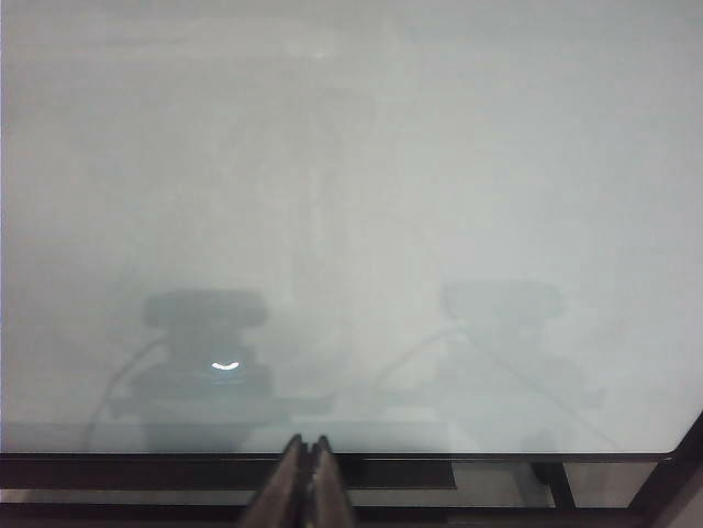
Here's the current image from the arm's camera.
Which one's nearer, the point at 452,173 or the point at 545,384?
Pretty sure it's the point at 452,173.
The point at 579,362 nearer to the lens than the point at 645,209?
Nope.
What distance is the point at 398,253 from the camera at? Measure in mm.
I'd say 346 mm.
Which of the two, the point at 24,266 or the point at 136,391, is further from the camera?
The point at 136,391 lies farther out.
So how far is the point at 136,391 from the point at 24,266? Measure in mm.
Somewhere around 150 mm.
